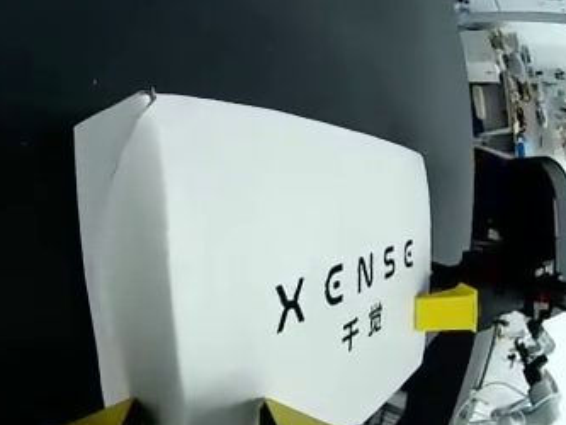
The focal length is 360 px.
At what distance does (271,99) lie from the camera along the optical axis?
166mm

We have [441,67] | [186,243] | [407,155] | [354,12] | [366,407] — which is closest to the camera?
[186,243]

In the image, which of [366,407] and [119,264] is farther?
[366,407]

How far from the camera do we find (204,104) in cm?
9.3

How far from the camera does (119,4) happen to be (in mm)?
105

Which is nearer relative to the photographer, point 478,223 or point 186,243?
point 186,243

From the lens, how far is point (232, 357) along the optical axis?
93 mm

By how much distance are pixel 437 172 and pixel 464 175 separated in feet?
0.599

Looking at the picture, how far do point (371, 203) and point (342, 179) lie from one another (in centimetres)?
2.8

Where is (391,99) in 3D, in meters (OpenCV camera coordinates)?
(0.093, -0.095, 0.280)

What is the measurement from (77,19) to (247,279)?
102 mm

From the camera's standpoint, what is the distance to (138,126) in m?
0.083

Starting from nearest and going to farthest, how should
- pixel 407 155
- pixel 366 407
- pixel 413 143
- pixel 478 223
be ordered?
pixel 366 407, pixel 407 155, pixel 413 143, pixel 478 223

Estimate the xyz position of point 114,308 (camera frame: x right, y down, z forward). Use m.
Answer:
(-0.048, 0.027, 0.092)

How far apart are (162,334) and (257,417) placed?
4.6 centimetres

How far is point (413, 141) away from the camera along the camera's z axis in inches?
12.65

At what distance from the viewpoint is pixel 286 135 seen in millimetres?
115

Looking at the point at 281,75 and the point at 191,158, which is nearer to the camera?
the point at 191,158

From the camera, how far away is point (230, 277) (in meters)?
0.094

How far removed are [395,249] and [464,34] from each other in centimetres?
412.8

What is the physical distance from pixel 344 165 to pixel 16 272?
12.2 centimetres

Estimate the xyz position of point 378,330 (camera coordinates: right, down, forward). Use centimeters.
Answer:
(4.9, 5.6, 16.9)

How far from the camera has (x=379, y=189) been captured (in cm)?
17.0
